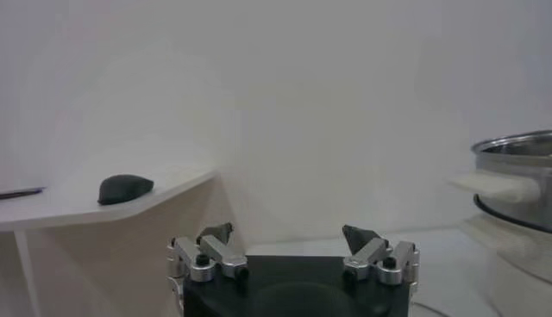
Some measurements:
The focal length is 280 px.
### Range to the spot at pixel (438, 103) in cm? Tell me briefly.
Around 62 cm.

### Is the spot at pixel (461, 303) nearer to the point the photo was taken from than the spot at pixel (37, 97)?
yes

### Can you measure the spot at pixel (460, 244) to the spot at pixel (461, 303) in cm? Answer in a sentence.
It's about 20 cm.

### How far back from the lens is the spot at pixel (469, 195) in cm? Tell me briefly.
Somewhere near 64 cm.

